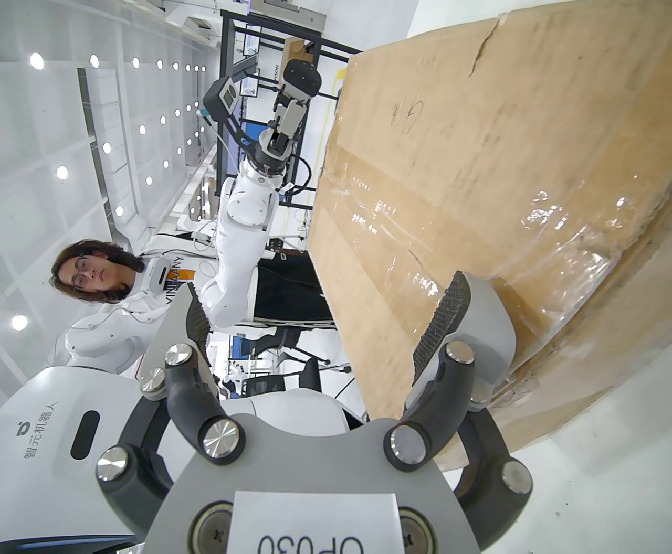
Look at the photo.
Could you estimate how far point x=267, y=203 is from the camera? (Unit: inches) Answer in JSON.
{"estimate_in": 19.1}

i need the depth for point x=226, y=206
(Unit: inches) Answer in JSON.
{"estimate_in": 20.2}

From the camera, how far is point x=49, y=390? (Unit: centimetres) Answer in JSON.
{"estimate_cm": 37.6}

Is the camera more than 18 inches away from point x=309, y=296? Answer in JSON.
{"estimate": true}

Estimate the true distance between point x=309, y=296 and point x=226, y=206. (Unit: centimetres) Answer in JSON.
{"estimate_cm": 62.2}

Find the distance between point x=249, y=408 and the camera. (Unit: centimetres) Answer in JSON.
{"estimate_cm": 48.6}

